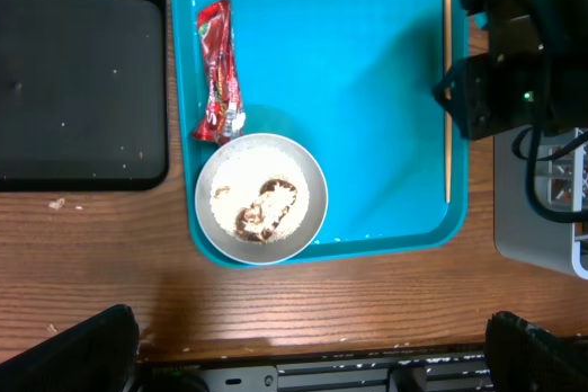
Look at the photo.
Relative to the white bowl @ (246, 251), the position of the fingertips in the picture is lower.
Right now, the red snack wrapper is 265 mm from the gripper tips.
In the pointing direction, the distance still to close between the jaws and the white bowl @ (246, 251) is 217 mm.
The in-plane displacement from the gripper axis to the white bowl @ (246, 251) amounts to 63 mm to the left and 127 mm down.
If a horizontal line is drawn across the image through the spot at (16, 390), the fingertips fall above it.
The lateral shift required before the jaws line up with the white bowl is 63 mm to the left.
